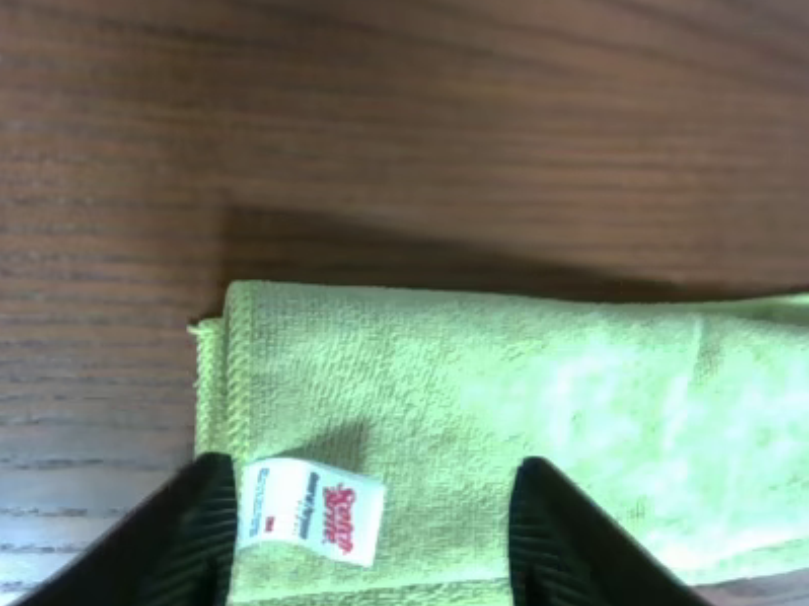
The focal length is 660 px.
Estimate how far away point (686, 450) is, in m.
0.202
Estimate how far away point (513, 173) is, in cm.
20.9
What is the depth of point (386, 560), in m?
0.172
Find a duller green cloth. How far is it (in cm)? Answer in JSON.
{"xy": [775, 428], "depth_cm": 21.4}
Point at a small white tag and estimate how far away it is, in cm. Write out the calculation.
Pixel: (311, 505)
Endpoints: (304, 545), (316, 465)
Span in pixels = sqrt((316 - 304)^2 + (545 - 465)^2) = 81 px
Real span: about 2.0 cm
Distance = focal length * real span / span in pixels = 660 * 2.0 / 81 = 16.3 cm
